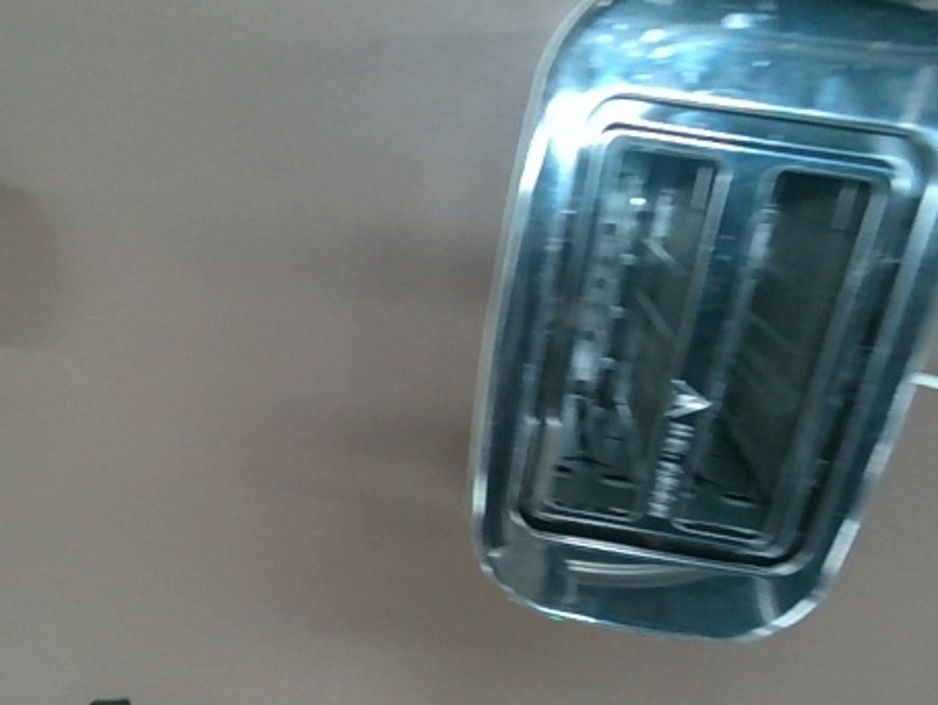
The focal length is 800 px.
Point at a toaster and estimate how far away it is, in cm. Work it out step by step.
Pixel: (734, 307)
Edge pixels: (501, 261), (928, 339)
Apparent size = sqrt((928 - 501)^2 + (339 - 261)^2) = 434 px
Actual size: about 15.4 cm
Distance from the camera = focal length * actual size / apparent size = 800 * 15.4 / 434 = 28.4 cm
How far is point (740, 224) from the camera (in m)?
0.276
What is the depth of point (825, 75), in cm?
25.5
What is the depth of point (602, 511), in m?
0.328
